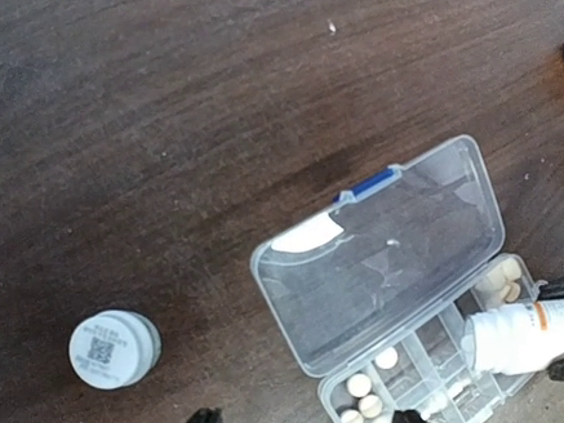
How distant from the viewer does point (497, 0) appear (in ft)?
0.920

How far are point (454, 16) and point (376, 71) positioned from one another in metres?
0.089

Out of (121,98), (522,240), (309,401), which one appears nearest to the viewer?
(309,401)

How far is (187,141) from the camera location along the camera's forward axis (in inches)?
8.30

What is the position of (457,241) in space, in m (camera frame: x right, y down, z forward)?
(0.094, 0.016, 0.219)

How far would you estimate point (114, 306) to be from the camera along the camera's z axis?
18.6 centimetres

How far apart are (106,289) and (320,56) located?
16.8 centimetres

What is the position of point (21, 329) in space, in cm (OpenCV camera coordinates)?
(-12.3, 5.5, 17.5)

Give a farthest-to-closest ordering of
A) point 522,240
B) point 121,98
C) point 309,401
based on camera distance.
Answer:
point 522,240 → point 121,98 → point 309,401

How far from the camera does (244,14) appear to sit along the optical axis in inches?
9.25

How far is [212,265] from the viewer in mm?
198

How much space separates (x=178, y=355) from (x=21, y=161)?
12.4 cm

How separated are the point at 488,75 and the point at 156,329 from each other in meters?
0.251

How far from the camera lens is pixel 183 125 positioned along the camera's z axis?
0.213 meters

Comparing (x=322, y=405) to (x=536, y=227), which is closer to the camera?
(x=322, y=405)

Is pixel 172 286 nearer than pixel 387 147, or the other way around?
pixel 172 286

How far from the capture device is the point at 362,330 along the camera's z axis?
200mm

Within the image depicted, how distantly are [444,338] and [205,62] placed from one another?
0.191 metres

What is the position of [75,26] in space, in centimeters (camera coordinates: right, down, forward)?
(-12.0, -10.5, 21.6)

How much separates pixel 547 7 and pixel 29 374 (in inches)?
17.43

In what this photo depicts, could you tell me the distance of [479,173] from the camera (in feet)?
0.673

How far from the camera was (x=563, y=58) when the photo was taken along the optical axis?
0.280 metres

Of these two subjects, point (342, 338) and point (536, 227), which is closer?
point (342, 338)
